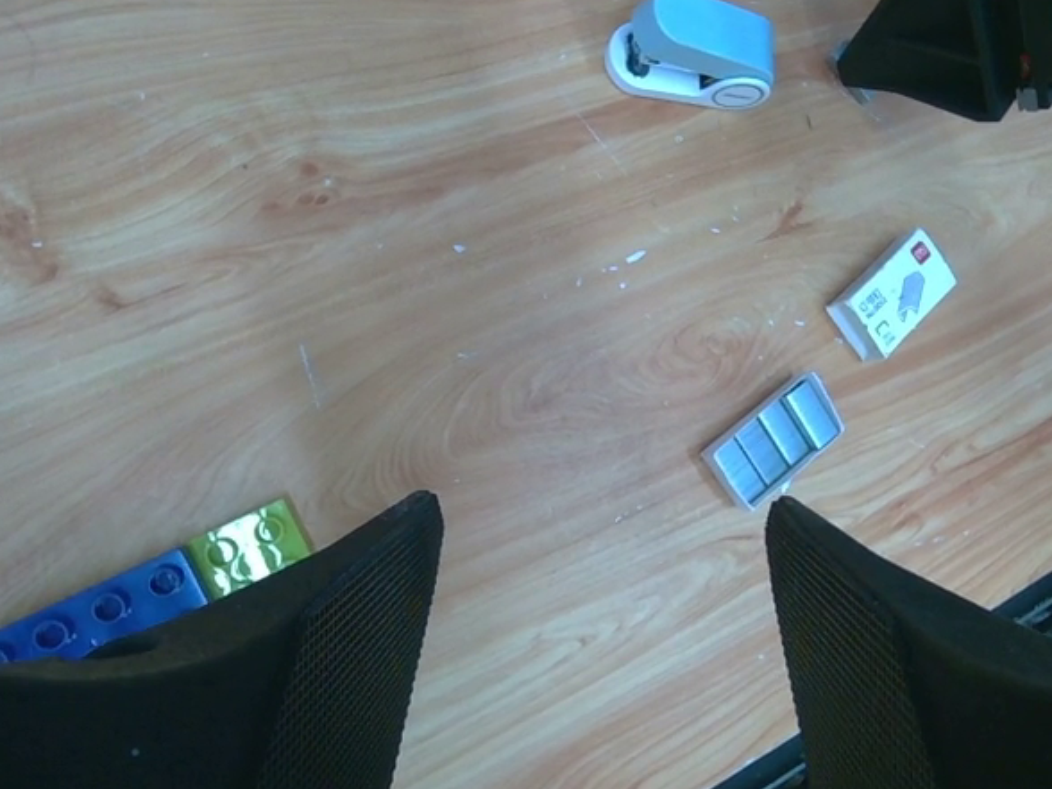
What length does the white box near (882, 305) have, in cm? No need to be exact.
6 cm
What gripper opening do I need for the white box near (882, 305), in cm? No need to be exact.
3 cm
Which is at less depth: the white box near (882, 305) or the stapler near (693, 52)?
the stapler
